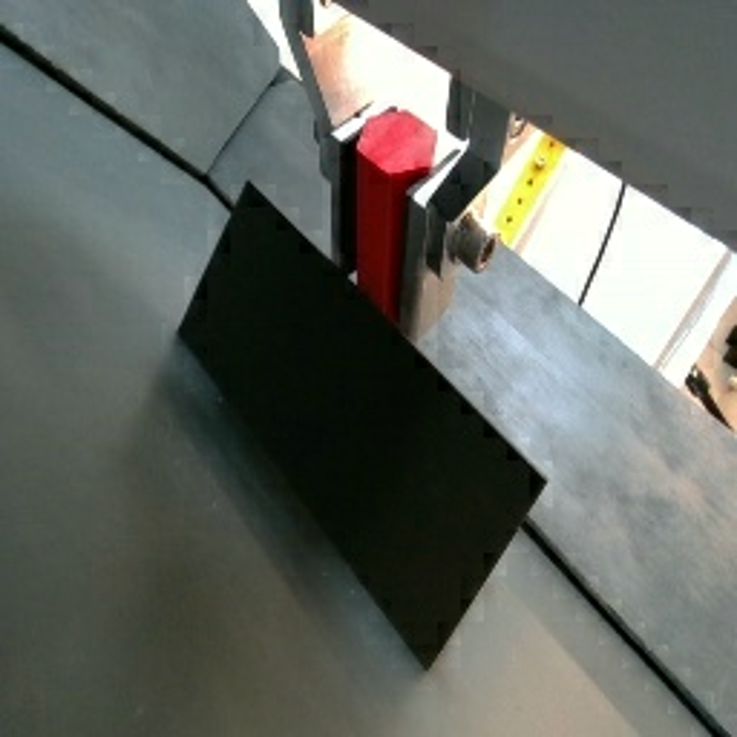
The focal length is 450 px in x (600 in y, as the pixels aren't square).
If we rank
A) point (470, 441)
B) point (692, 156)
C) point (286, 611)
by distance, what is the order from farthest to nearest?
point (470, 441) → point (286, 611) → point (692, 156)

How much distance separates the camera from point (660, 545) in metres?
0.326

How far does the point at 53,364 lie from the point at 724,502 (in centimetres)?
43.8

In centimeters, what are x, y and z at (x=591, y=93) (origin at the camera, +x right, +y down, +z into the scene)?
(3.2, -2.8, 6.1)

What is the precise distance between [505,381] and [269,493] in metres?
0.299

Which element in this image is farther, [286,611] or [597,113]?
[286,611]

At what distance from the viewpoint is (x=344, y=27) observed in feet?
0.376

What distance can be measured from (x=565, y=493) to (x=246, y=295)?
284 mm

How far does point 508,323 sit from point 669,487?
0.161 meters

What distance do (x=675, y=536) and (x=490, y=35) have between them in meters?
0.363

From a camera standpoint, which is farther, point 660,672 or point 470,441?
point 660,672

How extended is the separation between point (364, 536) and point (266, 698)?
0.054 meters

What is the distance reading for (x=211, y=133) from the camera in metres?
0.484

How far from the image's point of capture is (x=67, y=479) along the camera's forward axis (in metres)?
0.082

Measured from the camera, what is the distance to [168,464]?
0.346ft

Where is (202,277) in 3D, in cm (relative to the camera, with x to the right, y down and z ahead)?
(-5.6, -2.5, 16.0)

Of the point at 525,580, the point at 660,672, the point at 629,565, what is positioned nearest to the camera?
the point at 525,580

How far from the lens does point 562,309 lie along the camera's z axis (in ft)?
1.430

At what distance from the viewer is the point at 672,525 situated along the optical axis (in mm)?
335

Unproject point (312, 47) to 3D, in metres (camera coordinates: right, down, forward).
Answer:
(-0.012, -0.062, 0.113)

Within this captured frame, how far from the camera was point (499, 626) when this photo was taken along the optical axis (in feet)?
0.559

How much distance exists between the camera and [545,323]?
0.423 m

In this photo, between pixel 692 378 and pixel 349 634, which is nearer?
pixel 349 634
